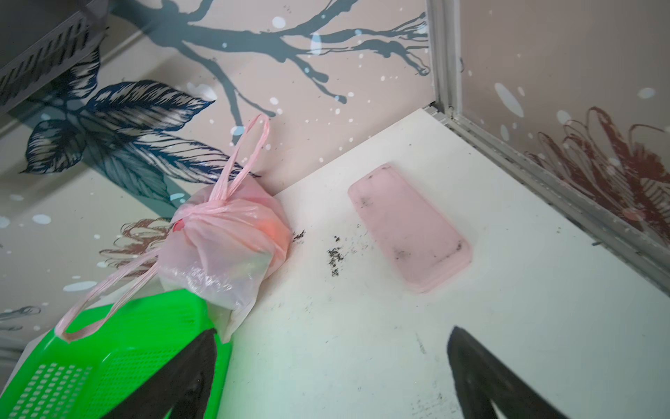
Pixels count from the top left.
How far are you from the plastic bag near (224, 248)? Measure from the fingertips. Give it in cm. About 28.1cm straight-line.
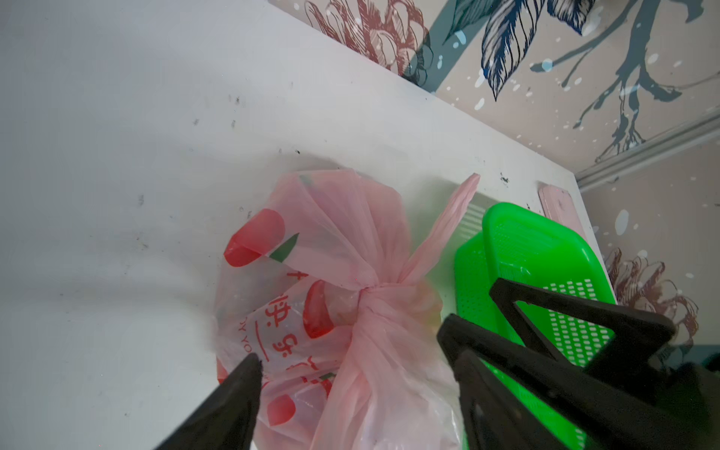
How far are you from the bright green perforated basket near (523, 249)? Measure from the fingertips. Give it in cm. About 43.9cm straight-line.
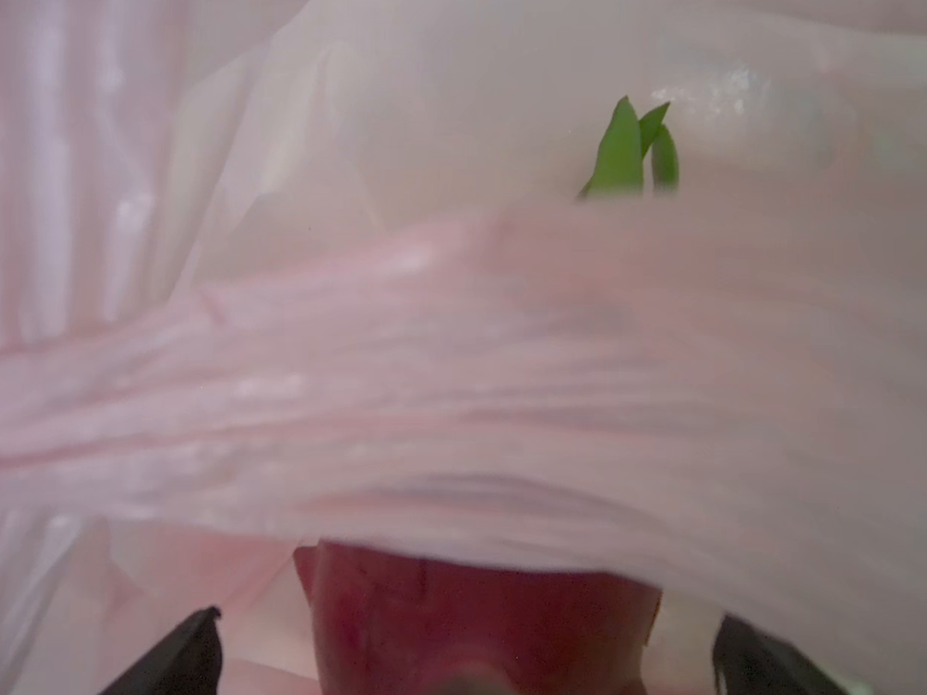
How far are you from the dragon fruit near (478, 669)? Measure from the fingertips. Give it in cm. About 0.6cm straight-line.
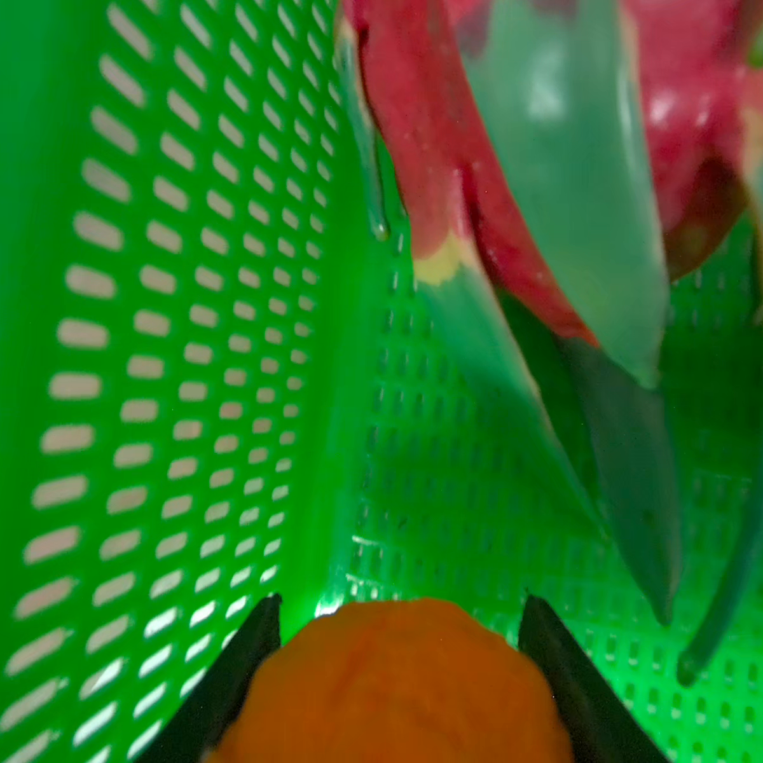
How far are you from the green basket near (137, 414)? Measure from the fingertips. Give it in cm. About 6.7cm straight-line.
